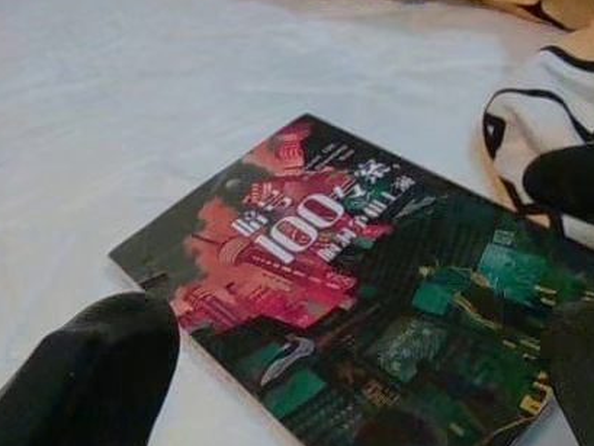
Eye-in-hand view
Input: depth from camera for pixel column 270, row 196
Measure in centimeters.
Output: 30.9 cm
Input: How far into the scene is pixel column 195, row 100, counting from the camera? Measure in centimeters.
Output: 41.2 cm
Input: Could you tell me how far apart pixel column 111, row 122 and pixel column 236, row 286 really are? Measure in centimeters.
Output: 19.9 cm
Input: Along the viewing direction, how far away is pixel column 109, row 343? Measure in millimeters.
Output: 76 mm
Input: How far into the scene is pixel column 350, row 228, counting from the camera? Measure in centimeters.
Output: 28.1 cm
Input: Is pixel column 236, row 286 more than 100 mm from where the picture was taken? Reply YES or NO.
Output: YES
